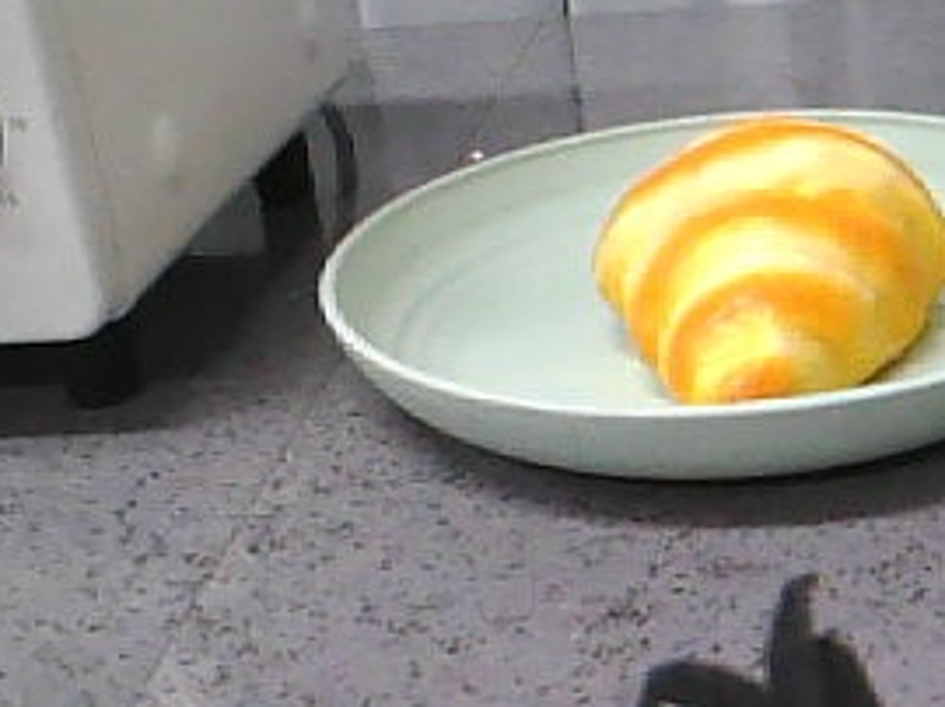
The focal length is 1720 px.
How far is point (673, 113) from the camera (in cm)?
61.3
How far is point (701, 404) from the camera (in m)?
0.35
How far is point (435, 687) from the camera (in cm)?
29.8
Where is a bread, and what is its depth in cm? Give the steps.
Location: (778, 260)
Edges: (637, 350), (916, 175)
Span in the image = √((916 - 637)² + (350 - 175)²) = 329 px
Actual span ≈ 7.6 cm
Depth = focal length × actual span / span in the image = 1720 × 7.6 / 329 = 39.7 cm
